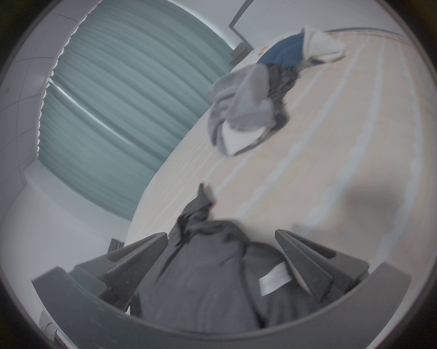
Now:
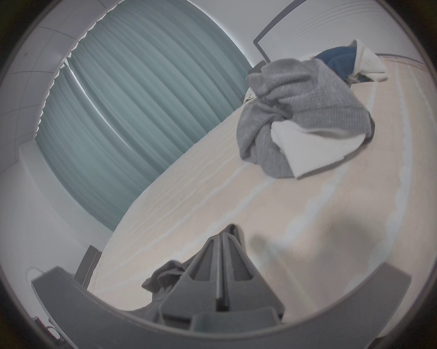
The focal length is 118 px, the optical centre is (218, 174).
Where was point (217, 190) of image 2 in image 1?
[200, 167]
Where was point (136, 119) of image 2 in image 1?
[132, 117]
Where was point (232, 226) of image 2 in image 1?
[203, 184]
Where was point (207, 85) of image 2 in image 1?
[192, 73]
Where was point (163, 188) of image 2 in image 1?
[168, 174]
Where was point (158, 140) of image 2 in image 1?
[156, 133]
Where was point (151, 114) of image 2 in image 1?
[145, 111]
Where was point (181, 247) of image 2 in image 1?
[182, 203]
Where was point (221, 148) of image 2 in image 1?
[205, 136]
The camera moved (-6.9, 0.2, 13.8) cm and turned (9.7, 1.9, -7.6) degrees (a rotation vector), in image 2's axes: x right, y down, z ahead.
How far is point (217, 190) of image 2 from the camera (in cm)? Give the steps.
Same point in image 1: (200, 167)
Lens distortion: small
With the camera's turn undone = (200, 167) rotated by (-9.7, -1.9, 7.6) degrees = (196, 184)
Disparity in x = 196 - 217 = -21 px
Pixels from centre = 196 - 218 = -22 px
Depth = (focal length · move right - pixels from centre · move ahead) / disparity = (118 · (-6.9) - (-22) · 13.8) / (-21) = (-814.2 - (-303.6)) / (-21) = -510.6 / (-21) = 24.3 cm
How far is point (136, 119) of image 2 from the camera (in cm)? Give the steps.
Same point in image 1: (132, 117)
Lens distortion: too large to triangulate
Estimated depth ≈ 106.3 cm
